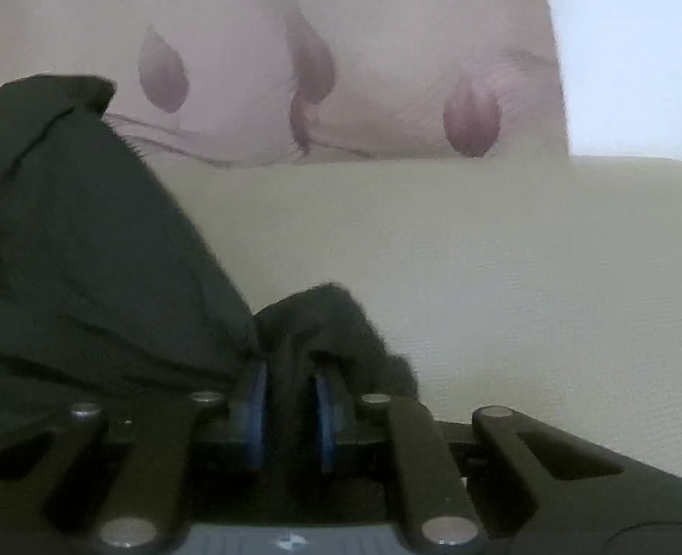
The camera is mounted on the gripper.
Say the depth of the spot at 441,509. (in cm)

Roughly 6.3 centimetres

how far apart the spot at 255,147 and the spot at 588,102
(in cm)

Roughly 34.0 centimetres

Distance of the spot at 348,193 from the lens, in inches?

Roughly 18.1 inches

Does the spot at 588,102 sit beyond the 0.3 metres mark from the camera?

Yep

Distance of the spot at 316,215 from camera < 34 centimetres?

Nope

